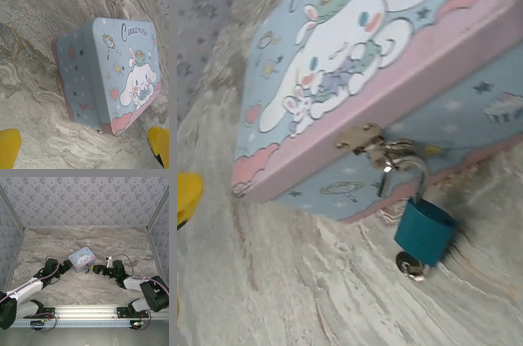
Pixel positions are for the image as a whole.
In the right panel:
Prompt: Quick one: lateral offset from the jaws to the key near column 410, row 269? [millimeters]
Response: 21 millimeters to the right

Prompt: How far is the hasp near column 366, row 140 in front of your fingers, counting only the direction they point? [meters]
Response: 0.076 meters

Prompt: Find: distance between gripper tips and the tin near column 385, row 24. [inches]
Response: 4.0 inches

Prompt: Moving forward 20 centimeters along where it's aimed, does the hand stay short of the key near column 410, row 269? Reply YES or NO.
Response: NO

